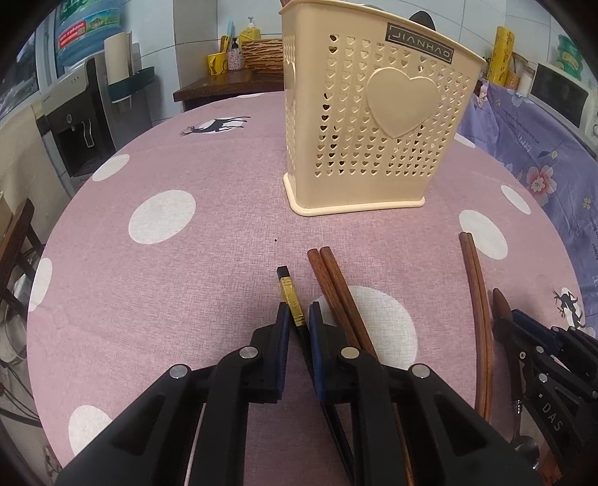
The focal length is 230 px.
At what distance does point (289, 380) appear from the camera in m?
0.11

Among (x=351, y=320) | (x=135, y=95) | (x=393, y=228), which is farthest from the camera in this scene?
(x=135, y=95)

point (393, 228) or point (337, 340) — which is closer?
point (337, 340)

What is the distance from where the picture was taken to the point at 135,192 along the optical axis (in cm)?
19.7

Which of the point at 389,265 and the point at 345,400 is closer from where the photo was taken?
the point at 345,400

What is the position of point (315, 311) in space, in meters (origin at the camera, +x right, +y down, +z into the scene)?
(0.008, 0.029, 0.108)

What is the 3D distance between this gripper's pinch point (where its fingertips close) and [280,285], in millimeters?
21

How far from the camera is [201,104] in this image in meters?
0.61

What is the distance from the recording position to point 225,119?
31.7 centimetres

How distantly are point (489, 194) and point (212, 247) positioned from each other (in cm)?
34.6

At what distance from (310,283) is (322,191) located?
0.225 ft

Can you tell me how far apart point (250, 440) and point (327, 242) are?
137mm

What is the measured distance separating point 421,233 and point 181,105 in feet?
2.89

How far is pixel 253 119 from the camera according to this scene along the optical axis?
1.025ft

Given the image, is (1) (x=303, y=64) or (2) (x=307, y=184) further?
(2) (x=307, y=184)

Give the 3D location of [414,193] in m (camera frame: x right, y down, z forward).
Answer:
(0.104, -0.052, 0.185)

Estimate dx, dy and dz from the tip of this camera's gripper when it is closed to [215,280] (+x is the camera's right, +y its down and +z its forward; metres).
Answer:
(-0.054, -0.016, 0.010)

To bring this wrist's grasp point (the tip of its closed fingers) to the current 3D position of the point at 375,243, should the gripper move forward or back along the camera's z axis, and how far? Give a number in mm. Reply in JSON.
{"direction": "forward", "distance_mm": 35}

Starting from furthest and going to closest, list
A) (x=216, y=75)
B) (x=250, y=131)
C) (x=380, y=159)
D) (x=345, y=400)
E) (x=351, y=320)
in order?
(x=216, y=75) > (x=250, y=131) > (x=380, y=159) > (x=351, y=320) > (x=345, y=400)

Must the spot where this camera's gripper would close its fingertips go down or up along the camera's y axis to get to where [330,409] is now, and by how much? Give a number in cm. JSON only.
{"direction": "down", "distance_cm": 4.6}

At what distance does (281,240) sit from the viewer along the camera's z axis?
163mm

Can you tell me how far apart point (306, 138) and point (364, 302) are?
107 mm

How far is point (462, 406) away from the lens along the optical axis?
4.3 centimetres

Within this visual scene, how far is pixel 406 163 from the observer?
0.15m

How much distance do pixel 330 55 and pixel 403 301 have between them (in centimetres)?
15.1

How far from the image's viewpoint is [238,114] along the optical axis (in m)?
0.33

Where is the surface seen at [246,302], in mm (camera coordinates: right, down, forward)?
(-32, 31, 133)
